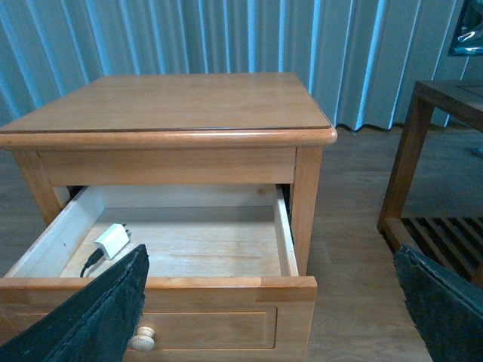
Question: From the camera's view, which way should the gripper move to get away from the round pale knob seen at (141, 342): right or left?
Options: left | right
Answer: right

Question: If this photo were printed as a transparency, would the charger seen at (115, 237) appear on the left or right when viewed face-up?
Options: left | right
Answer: left

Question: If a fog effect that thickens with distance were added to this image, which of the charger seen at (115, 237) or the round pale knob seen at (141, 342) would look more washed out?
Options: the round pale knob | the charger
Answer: the charger

